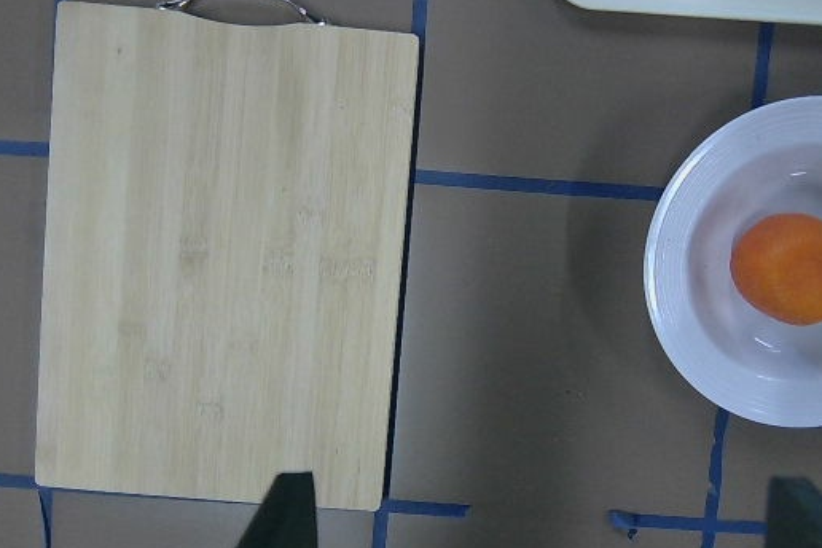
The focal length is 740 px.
1. Would making a life-size cutout of the cutting board at pixel (230, 163) as large as the orange at pixel (792, 262) really is require scaling it down?
yes
2. A slot cut to match the width of the cutting board at pixel (230, 163) is used for the orange at pixel (792, 262). Is the slot too narrow or too wide for it?
too wide
